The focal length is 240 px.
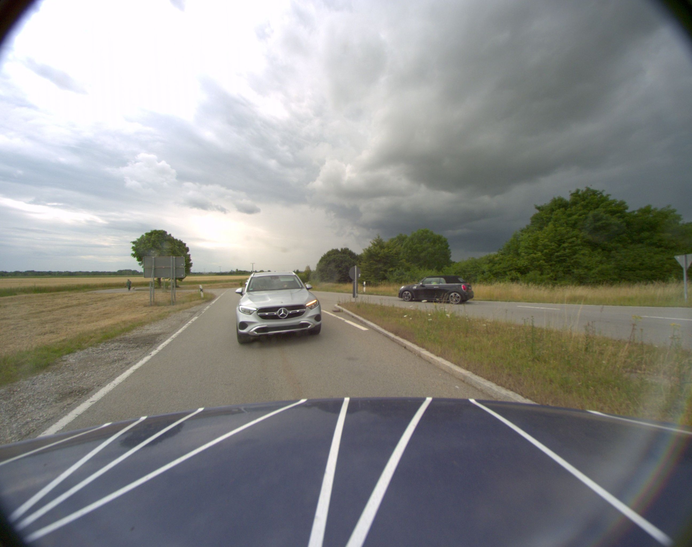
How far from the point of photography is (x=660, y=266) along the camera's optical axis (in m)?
19.3

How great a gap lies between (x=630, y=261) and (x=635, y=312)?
16.4m

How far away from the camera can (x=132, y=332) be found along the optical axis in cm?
743

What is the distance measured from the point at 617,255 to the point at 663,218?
19.6 ft

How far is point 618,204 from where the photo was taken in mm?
22275

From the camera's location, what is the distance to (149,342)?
666 cm

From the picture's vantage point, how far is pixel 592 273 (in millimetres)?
20220

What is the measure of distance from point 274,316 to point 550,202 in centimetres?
3266

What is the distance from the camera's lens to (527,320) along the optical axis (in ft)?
27.0

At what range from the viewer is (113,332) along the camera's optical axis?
7920mm

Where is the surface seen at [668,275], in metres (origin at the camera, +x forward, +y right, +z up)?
(18.86, 24.94, 0.07)

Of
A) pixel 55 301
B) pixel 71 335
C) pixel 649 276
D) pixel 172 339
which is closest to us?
pixel 172 339

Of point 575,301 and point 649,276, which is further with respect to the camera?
point 649,276

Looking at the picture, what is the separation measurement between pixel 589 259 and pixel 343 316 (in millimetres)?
23609

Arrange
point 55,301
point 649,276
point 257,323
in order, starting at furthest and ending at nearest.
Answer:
point 649,276 → point 55,301 → point 257,323

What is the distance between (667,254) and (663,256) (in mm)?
391

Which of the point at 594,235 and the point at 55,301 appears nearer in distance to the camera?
the point at 55,301

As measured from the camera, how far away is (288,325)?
16.7 ft

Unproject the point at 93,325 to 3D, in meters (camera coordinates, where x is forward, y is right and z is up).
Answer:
(9.49, -9.91, -1.90)

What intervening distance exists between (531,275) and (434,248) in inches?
497

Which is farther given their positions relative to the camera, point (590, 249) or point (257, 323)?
point (590, 249)

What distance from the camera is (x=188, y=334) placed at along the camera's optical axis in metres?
7.27

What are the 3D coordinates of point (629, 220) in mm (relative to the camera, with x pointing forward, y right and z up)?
(21708, 25197, 4976)
